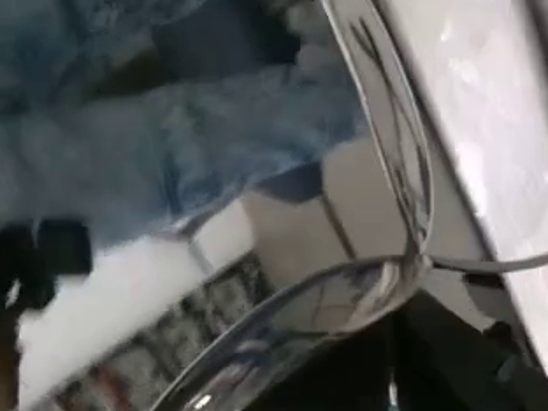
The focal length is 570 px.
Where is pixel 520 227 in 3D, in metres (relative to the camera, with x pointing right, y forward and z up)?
(0.121, 0.268, -0.011)

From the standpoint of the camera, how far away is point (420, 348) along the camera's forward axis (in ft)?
0.257

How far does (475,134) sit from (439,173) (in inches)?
1.60

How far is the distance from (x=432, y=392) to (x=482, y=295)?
0.890 ft

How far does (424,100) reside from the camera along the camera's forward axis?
0.908 feet

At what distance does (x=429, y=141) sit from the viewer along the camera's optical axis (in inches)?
11.44

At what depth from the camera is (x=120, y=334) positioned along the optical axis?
193.5cm

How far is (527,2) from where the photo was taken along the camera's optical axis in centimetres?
20.3

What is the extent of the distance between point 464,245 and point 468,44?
12.2 cm

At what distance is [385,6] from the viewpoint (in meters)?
0.263

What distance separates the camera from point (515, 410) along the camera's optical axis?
0.190ft

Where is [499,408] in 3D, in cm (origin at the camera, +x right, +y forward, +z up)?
(2.4, 5.9, -2.2)

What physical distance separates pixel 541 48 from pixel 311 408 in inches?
7.67

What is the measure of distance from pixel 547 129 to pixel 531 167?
2.3 cm

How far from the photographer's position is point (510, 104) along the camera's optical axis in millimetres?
234

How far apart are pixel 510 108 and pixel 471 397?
0.660 ft

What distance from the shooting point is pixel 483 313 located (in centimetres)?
33.1

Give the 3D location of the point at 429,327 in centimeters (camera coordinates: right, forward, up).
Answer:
(2.3, 8.2, -1.8)
